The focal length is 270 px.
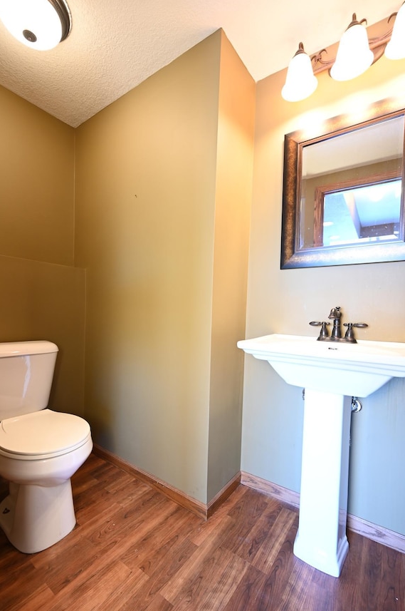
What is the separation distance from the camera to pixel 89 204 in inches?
74.2

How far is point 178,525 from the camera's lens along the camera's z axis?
1.23 m

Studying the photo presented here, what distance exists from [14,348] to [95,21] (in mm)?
1599

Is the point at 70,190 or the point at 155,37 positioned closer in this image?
the point at 155,37

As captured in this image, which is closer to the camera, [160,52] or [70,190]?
[160,52]

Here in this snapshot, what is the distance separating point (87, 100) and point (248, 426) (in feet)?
7.37

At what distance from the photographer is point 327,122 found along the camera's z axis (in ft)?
4.56

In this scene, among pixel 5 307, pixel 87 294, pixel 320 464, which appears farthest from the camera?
pixel 87 294

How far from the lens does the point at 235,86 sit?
1.44 m

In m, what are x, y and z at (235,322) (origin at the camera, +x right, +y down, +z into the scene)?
(0.18, 0.10, 1.49)

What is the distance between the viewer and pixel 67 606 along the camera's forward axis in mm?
857

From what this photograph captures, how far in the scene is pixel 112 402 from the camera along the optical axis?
5.61 ft

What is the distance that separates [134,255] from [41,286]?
0.67 metres

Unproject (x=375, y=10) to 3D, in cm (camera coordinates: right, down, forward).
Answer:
(73, -125, 125)

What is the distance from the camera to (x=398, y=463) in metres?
1.17

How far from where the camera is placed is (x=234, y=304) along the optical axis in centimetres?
147

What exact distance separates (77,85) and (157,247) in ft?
3.60

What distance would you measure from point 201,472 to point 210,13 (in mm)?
2111

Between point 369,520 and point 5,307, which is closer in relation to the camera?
point 369,520

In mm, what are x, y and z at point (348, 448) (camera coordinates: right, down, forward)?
(627, 618, 1156)

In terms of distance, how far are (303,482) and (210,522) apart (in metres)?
0.52

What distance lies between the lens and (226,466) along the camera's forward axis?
144 cm

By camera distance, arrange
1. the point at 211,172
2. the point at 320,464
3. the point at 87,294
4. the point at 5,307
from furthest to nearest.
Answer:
1. the point at 87,294
2. the point at 5,307
3. the point at 211,172
4. the point at 320,464
